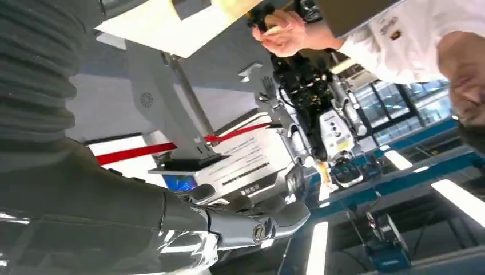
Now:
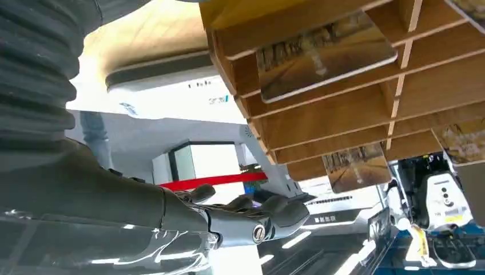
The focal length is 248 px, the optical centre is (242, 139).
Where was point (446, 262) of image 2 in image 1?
[344, 183]
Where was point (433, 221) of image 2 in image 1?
[329, 152]
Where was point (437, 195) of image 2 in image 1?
[328, 130]
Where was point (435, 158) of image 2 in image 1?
[322, 101]
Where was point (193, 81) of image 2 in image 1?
out of view
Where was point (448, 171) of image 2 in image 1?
[332, 108]
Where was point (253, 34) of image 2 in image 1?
out of view
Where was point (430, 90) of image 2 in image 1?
out of view
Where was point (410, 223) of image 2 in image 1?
[314, 160]
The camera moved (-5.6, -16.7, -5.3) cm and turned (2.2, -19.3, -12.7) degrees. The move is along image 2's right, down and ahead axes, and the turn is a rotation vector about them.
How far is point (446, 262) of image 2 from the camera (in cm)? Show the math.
Match in image 1: (344, 183)
Lens distortion: small
Without the rotation = (344, 183) rotated by (-2.2, 19.3, 12.7) degrees = (446, 241)
Disparity in y = 241 - 262 = -21 px
Pixels from centre = 241 - 139 = 102 px
Depth = (focal length · move down - pixels from centre · move ahead) / disparity = (248 · (-16.7) - 102 · (-5.3)) / (-21) = (-4141.6 - (-540.6)) / (-21) = -3601 / (-21) = 171.5 cm
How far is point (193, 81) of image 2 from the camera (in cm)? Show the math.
Match in image 1: out of view, so can't triangulate
Depth by eye ≈ 23.9 cm
